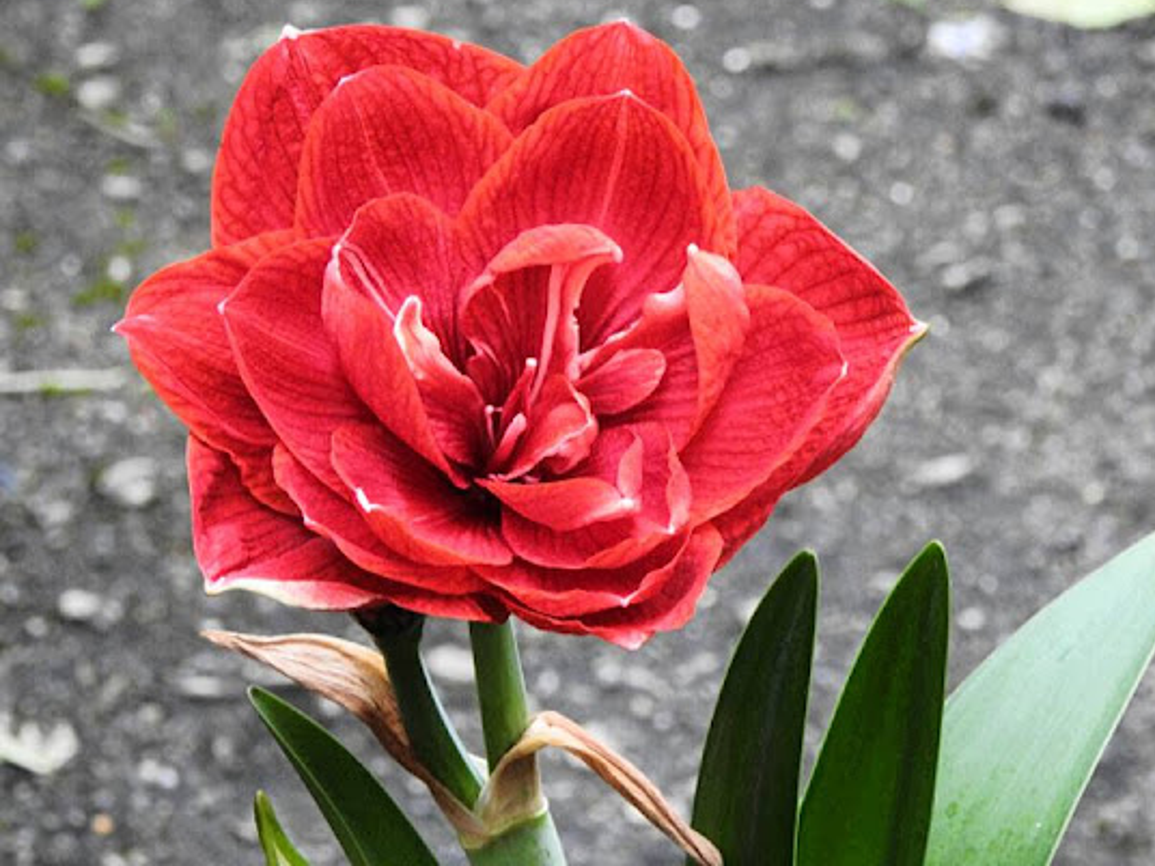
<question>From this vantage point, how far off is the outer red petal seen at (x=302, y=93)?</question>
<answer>59.3 centimeters</answer>
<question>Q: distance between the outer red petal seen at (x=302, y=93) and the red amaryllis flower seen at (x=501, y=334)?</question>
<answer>6.3 centimeters</answer>
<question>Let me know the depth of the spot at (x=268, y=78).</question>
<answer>58.9 centimeters</answer>
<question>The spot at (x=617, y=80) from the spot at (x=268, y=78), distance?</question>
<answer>7.0 centimeters</answer>
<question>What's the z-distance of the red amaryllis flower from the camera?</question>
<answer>59.0 centimeters</answer>
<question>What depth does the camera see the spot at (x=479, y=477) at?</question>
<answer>58.1 centimeters</answer>
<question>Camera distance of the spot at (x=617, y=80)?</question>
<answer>59.6 centimeters</answer>
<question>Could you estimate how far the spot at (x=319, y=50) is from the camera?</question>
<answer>59.5 centimeters</answer>
